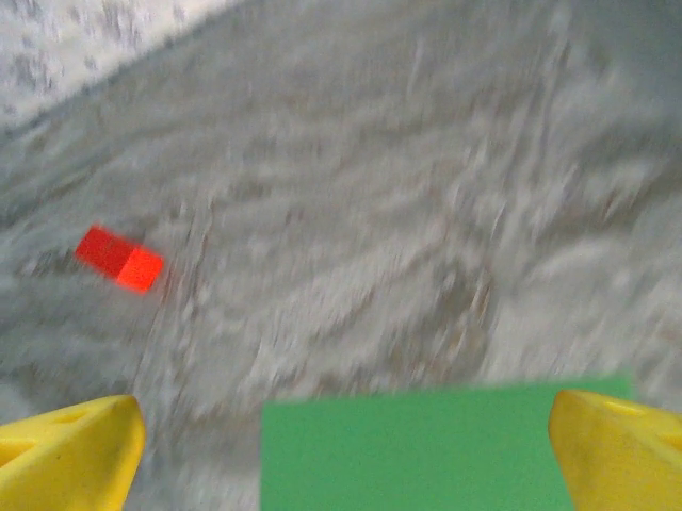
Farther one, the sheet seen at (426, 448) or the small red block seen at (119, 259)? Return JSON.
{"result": "small red block"}
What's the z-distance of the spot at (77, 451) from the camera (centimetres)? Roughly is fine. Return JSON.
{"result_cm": 7}
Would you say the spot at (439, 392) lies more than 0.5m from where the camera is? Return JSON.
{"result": false}
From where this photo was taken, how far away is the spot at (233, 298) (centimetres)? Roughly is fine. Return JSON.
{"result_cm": 29}
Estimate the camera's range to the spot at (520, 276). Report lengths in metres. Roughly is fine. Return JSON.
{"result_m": 0.23}
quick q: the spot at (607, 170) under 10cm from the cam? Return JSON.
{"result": false}
